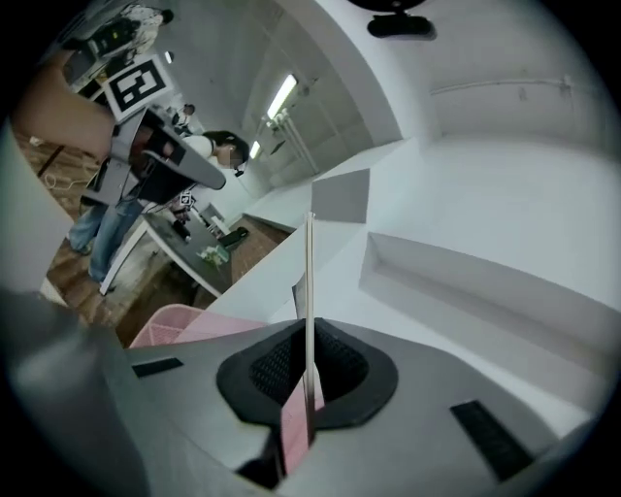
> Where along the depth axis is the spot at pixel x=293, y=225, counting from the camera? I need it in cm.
108.0 centimetres
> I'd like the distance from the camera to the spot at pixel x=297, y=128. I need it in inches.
105.8 inches
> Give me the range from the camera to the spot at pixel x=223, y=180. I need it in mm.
167 millimetres
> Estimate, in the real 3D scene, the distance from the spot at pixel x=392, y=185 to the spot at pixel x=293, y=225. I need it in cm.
72.4 centimetres
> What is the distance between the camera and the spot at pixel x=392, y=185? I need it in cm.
53.9 centimetres
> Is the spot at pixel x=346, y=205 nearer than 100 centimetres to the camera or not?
yes
